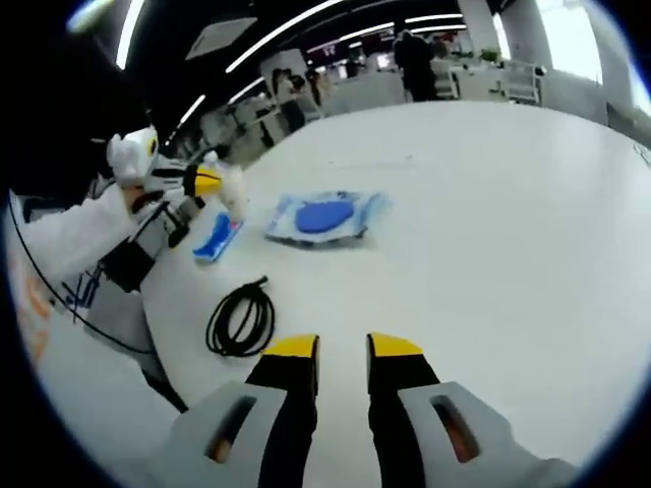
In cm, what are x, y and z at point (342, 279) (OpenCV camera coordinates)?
(0.8, 4.9, 26.0)

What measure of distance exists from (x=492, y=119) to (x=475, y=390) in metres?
0.684

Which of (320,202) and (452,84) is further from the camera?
(452,84)

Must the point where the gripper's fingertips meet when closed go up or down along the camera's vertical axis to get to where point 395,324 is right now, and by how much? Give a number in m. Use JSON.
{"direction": "down", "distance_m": 0.029}

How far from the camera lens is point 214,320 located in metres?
0.283

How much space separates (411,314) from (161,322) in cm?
48.7

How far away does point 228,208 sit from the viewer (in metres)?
0.344

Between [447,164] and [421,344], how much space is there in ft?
1.077

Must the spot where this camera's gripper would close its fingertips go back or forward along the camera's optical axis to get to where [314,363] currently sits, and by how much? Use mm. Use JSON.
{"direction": "back", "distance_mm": 51}

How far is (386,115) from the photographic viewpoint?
0.725 m

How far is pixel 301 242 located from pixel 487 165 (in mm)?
366

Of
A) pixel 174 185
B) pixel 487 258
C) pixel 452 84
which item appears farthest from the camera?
pixel 452 84

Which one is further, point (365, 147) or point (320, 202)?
point (365, 147)

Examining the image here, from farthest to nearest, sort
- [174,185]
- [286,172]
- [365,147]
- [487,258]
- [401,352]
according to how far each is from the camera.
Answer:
1. [286,172]
2. [365,147]
3. [174,185]
4. [487,258]
5. [401,352]

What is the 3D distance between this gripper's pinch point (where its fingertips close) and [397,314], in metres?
0.091

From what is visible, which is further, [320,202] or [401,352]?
[320,202]

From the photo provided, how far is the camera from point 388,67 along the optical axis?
2.418 m

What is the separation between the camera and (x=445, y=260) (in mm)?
222

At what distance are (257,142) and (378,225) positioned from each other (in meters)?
4.938

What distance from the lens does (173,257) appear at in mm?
522

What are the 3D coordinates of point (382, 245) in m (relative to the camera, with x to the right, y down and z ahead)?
(0.061, 0.009, 0.274)

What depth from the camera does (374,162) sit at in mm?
452

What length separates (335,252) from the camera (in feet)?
0.973

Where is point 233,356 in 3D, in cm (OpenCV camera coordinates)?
(-13.1, 15.1, 22.2)

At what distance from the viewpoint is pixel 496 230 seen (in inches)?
8.56

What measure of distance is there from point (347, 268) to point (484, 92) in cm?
309.8

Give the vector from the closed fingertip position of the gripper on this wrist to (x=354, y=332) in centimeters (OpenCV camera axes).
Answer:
(0.7, 4.1, 7.6)
